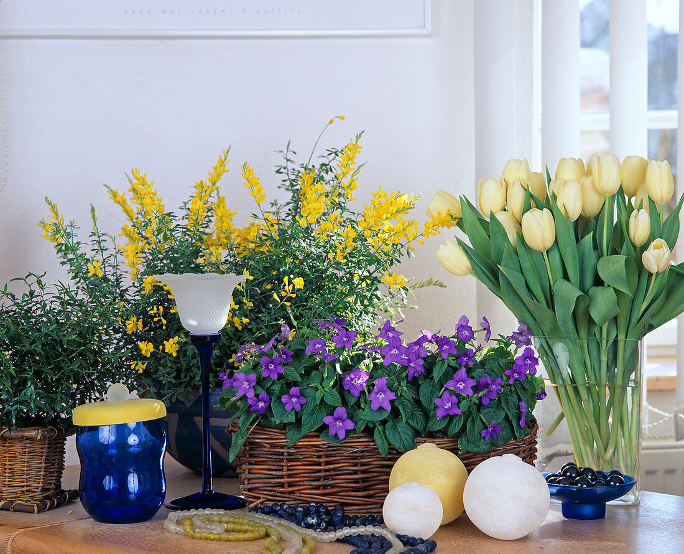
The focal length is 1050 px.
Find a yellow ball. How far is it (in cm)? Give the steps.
Pixel: (433, 476)
Opposite edges: (403, 454), (462, 497)
Span in the image = sqrt((462 - 403)**2 + (497 - 454)**2) = 73 px
Physical span ~ 8.5 cm
Depth = focal length * physical span / span in the image = 1050 * 8.5 / 73 = 122.3 cm
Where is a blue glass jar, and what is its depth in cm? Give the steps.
Pixel: (121, 458)
Opposite edges: (113, 385), (122, 522)
Span in the image = sqrt((122 - 113)**2 + (522 - 385)**2) = 137 px
Physical span ~ 16.7 cm
Depth = focal length * physical span / span in the image = 1050 * 16.7 / 137 = 128.0 cm
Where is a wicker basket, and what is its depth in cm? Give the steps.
Pixel: (337, 469)
Opposite edges: (239, 474), (535, 455)
Span in the image = sqrt((535 - 239)**2 + (474 - 455)**2) = 297 px
Physical span ~ 36.2 cm
Depth = focal length * physical span / span in the image = 1050 * 36.2 / 297 = 128.0 cm
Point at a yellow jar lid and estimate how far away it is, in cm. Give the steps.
Pixel: (118, 409)
Opposite edges: (73, 414), (165, 406)
Span in the image = sqrt((165 - 73)**2 + (414 - 406)**2) = 92 px
Physical span ~ 11.4 cm
Depth = focal length * physical span / span in the image = 1050 * 11.4 / 92 = 130.1 cm
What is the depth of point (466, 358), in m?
1.298
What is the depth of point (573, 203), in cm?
131.4
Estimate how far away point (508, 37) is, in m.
1.760
